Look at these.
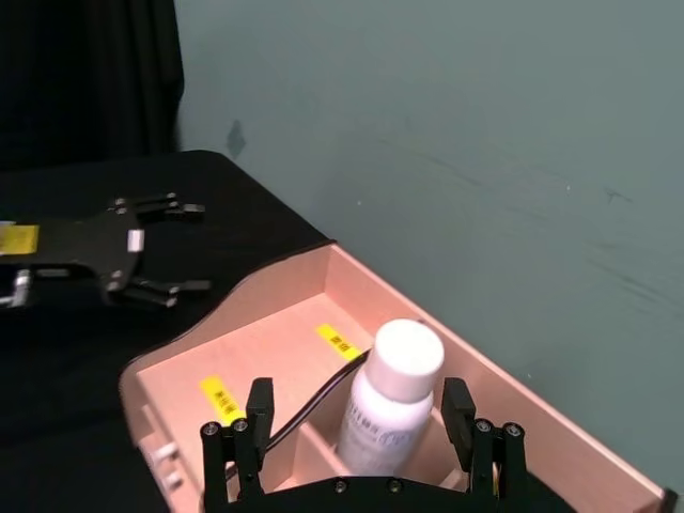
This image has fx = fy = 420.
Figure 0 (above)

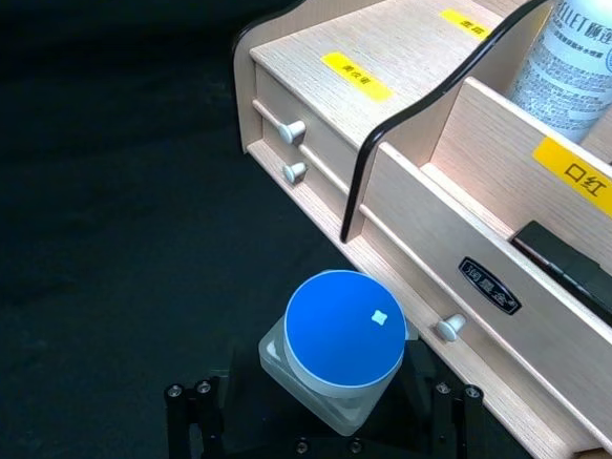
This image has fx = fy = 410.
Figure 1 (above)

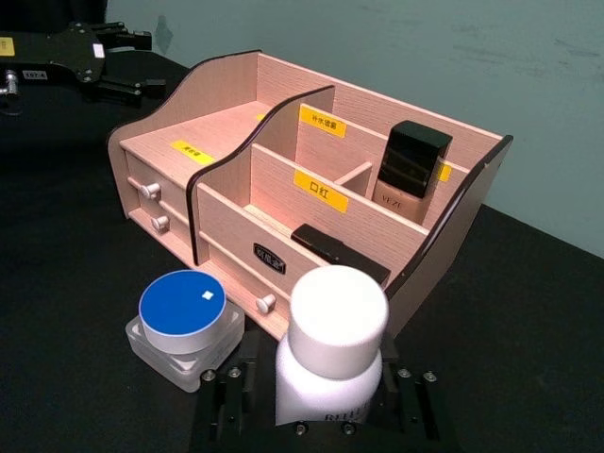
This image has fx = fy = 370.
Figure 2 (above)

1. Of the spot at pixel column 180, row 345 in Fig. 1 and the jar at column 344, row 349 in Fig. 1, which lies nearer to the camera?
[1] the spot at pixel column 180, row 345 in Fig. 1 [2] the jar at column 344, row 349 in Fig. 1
2
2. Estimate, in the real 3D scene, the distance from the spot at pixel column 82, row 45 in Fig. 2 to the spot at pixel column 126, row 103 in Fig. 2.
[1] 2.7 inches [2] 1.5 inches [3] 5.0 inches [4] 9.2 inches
1
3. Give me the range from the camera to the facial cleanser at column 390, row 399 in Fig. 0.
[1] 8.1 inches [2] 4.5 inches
1
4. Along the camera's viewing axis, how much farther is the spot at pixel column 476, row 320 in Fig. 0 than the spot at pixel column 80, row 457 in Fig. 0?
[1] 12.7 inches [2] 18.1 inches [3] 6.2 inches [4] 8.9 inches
3
